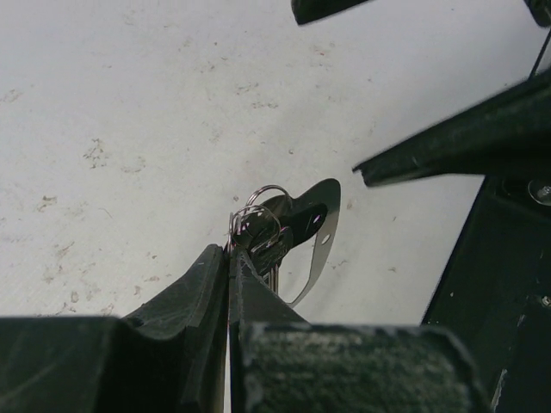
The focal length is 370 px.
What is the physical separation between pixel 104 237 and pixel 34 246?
6.6cm

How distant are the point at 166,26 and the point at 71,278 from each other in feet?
1.111

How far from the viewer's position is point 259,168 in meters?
0.378

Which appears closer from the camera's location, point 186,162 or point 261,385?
point 261,385

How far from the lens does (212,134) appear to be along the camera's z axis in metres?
0.395

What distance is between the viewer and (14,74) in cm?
42.4

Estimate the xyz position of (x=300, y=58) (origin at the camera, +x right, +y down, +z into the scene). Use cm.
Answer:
(2.9, -17.7, 45.2)

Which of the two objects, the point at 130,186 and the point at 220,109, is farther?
the point at 220,109

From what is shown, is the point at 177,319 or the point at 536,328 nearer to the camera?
the point at 177,319

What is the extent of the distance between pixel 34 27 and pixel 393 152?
544mm

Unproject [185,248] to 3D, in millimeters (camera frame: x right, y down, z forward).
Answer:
(-83, 38, 335)

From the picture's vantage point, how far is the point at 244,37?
46.6 centimetres

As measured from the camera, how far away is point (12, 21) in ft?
1.533

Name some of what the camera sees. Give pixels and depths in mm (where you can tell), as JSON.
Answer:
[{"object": "black-headed key", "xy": [289, 227], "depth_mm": 154}, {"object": "keyring", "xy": [325, 244]}]

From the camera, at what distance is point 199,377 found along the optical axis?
0.227 ft

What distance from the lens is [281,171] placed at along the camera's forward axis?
1.238ft

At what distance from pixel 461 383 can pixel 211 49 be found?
0.481 m

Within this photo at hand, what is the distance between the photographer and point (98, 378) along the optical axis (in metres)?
0.032
